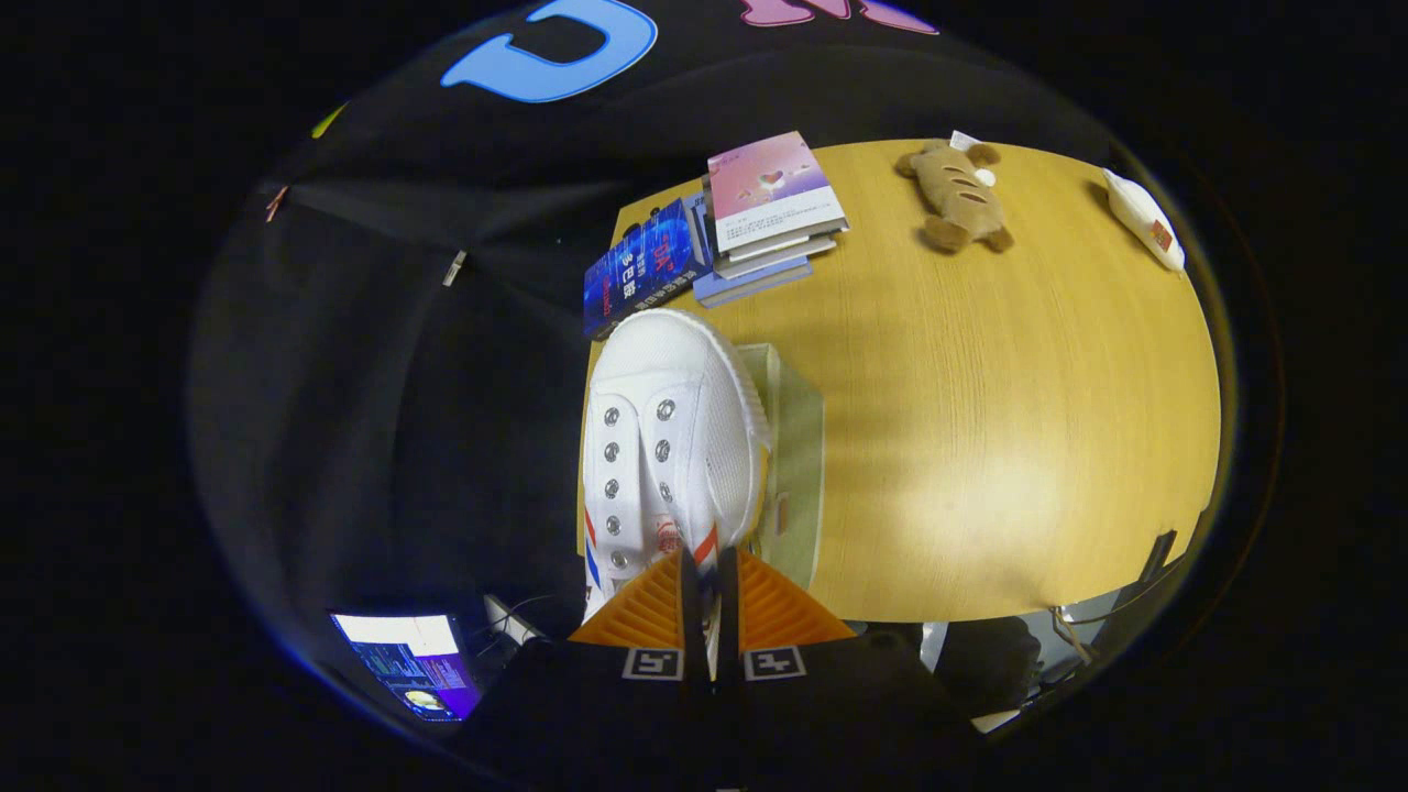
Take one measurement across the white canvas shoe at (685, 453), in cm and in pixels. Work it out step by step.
Actual span ≈ 8.1 cm
Endpoints: (584, 453), (767, 453)
Span in pixels = 767 - 584 = 183 px
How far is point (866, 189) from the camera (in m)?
0.415
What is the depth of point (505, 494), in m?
0.828
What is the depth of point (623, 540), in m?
0.141
